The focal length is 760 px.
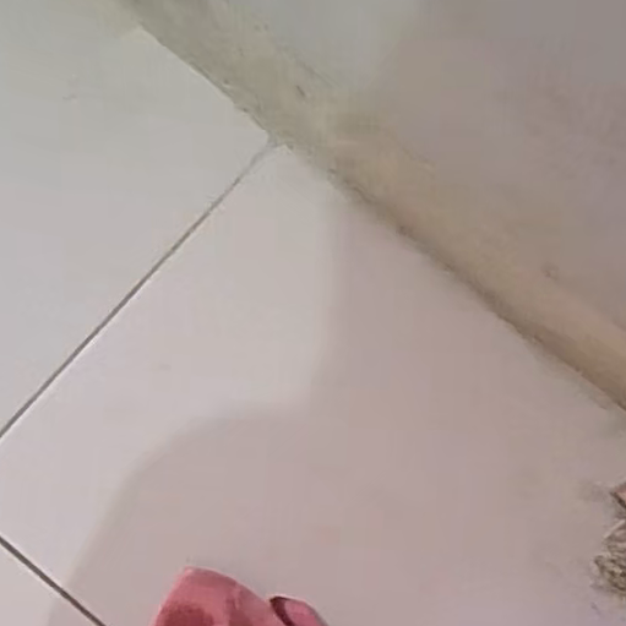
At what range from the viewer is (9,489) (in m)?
0.432

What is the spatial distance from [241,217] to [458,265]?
5.41 inches

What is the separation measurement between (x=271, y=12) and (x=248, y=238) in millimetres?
130

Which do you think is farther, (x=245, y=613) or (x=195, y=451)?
(x=195, y=451)

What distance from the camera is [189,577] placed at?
0.404 meters

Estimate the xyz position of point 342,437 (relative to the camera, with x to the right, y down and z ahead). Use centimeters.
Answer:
(1.8, 7.7, 46.3)

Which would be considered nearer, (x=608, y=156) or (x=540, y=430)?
(x=608, y=156)

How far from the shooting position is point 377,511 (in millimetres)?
445

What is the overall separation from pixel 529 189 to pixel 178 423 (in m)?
0.244

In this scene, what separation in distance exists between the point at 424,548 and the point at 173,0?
0.350m

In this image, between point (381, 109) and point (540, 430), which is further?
point (540, 430)

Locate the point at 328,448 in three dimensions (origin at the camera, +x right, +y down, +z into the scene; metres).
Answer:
(0.010, 0.084, 0.462)

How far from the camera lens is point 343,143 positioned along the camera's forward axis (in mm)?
458

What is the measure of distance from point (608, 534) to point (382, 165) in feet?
0.827

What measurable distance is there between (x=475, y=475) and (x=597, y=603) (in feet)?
0.336

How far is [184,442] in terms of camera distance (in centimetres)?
46.2

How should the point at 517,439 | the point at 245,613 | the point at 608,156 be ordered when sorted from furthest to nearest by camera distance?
the point at 517,439 > the point at 245,613 > the point at 608,156

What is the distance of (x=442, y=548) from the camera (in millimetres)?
431

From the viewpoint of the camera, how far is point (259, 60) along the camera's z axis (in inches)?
17.95

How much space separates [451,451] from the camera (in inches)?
17.70

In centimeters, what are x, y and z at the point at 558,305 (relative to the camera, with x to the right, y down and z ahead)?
(13.4, -0.3, 42.0)

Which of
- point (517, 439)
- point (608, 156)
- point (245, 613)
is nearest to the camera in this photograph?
point (608, 156)

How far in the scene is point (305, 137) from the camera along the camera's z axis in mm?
482
